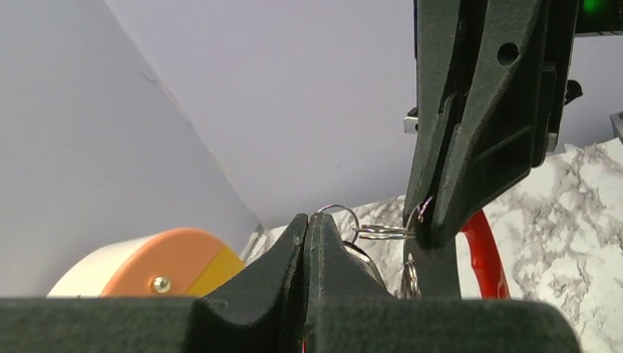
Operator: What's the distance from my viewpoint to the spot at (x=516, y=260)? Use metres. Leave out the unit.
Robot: 0.549
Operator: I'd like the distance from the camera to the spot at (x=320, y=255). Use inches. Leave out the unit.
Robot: 4.1
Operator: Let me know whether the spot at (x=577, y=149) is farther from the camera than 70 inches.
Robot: No.
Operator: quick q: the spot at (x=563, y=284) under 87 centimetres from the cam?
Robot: Yes.
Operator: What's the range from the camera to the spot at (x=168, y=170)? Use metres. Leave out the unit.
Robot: 0.853
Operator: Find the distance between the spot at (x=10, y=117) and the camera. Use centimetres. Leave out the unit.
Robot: 62.8
